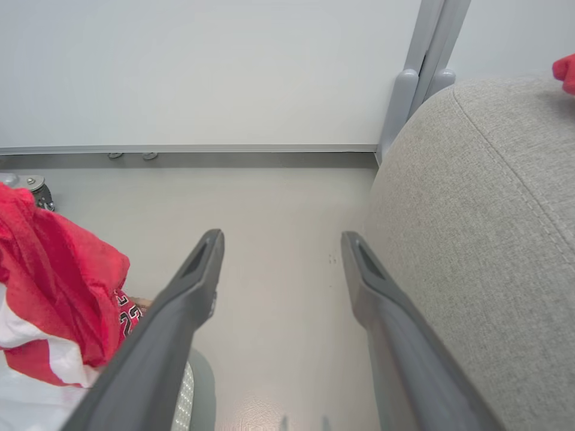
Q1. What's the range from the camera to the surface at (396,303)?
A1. 3.1 inches.

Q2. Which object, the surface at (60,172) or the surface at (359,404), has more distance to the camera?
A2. The surface at (60,172) sits farther back.

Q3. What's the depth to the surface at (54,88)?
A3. Close to 21.5 inches.

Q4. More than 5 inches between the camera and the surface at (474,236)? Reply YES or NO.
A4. YES

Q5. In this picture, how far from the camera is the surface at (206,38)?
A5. The camera is 19.5 inches from the surface at (206,38).

